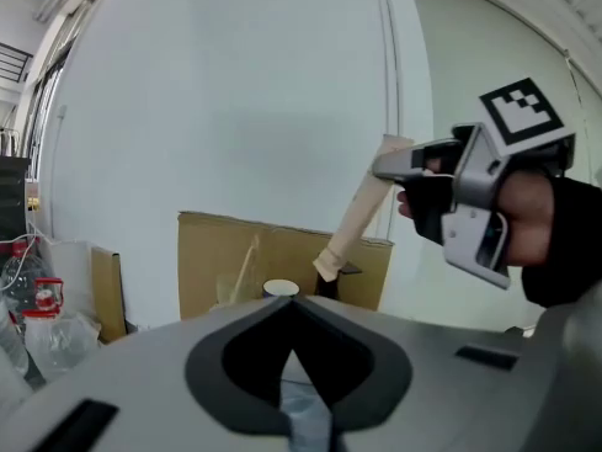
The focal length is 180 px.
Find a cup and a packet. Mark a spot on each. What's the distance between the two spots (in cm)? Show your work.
Cup: pixel (280, 290), depth: about 35.1 cm
Packet: pixel (357, 214), depth: about 23.3 cm
Gap across the image: about 18.9 cm
Depth gap = 35.1 - 23.3 = 11.8 cm
Straight-line distance = sqrt(gap across the image^2 + depth gap^2) = sqrt(18.9^2 + 11.8^2) = 22.3 cm
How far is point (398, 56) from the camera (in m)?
0.406
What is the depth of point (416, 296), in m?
0.443
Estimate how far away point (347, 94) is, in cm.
45.0
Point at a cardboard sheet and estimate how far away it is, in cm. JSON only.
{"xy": [241, 250], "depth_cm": 48.7}
